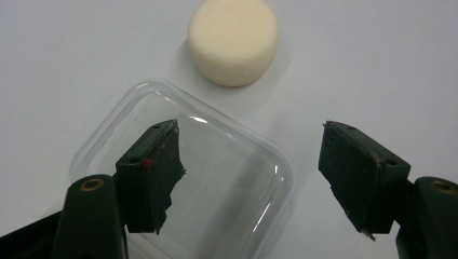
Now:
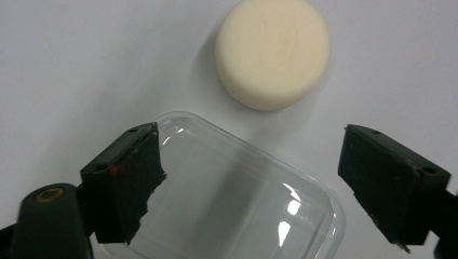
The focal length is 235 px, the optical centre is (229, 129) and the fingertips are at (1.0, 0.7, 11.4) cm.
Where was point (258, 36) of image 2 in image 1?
[219, 19]
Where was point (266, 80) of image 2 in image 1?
[223, 47]
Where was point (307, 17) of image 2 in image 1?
[259, 7]
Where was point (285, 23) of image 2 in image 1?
[241, 10]
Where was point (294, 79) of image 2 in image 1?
[246, 47]
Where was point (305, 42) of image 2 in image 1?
[256, 23]
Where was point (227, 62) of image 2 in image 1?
[195, 39]
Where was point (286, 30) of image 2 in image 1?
[242, 15]
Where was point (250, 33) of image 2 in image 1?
[213, 18]
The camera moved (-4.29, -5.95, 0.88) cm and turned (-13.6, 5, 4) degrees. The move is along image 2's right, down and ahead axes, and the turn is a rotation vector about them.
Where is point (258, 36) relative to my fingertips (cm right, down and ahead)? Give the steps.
Match in image 1: (219, 19)
Lens distortion: small
Corrected for the turn = (219, 19) rotated by (13.6, -5, -4) degrees = (184, -59)
Shift in y = -59 − 36 = -95 px
Pixels from centre = -59 − 129 = -188 px
Depth = (focal length × move down − pixels from centre × move ahead) / shift = (235 × (-5.95) − (-188) × 0.88) / (-95) = (-1398.25 − (-165.44)) / (-95) = -1232.81 / (-95) = 13.0 cm
Right of the camera = (x − centre x) × depth / focal length = (258 − 229) × 13.0 / 235 = 1.6 cm
Down from the camera = (y − centre y) × depth / focal length = (36 − 129) × 13.0 / 235 = -5.1 cm
Offset = (right, down, depth) − fingertips = (1.6, -5.1, 13.0) − (1.0, 0.7, 11.4) = (0.6, -5.8, 1.6) cm
Would closing now pinch that exact spot? no
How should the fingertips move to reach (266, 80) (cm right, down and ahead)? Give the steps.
Match in image 1: (223, 47)
Lens distortion: small
Corrected for the turn = (223, 47) rotated by (13.6, -5, -4) degrees = (192, -22)
Shift in y = -22 − 80 = -102 px
Pixels from centre = -22 − 129 = -151 px
Depth = (focal length × move down − pixels from centre × move ahead) / shift = (235 × (-5.95) − (-151) × 0.88) / (-102) = (-1398.25 − (-132.88)) / (-102) = -1265.37 / (-102) = 12.4 cm
Right of the camera = (x − centre x) × depth / focal length = (266 − 229) × 12.4 / 235 = 2.0 cm
Down from the camera = (y − centre y) × depth / focal length = (80 − 129) × 12.4 / 235 = -2.6 cm
Offset = (right, down, depth) − fingertips = (2.0, -2.6, 12.4) − (1.0, 0.7, 11.4) = (1.0, -3.3, 1.0) cm
Would closing now pinch that exact spot? no
